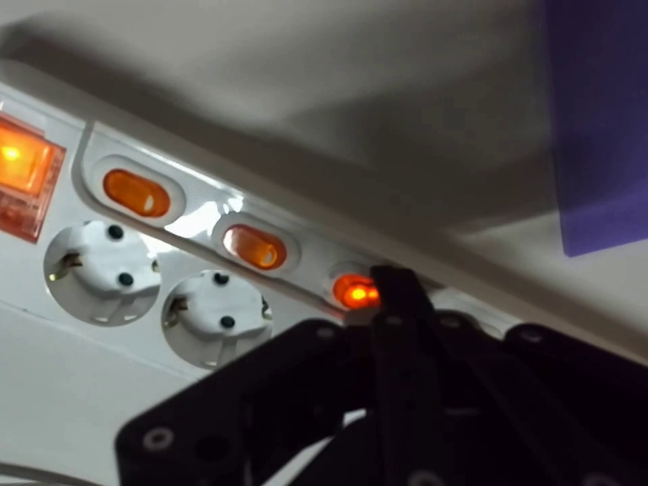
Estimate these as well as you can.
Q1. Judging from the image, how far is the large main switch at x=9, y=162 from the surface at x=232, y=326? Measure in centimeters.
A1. Roughly 8.9cm.

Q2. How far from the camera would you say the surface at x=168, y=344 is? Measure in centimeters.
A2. The camera is 16.9cm from the surface at x=168, y=344.

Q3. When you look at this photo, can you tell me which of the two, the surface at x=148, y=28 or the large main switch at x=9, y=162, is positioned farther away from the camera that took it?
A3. The surface at x=148, y=28 is more distant.

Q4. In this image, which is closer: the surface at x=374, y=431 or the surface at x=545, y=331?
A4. Going with the surface at x=374, y=431.

